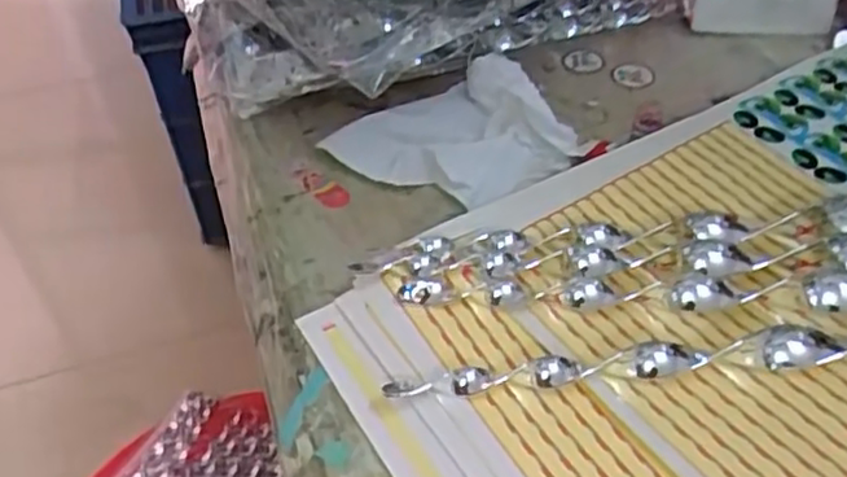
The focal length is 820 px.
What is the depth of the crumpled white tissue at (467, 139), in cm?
46.1
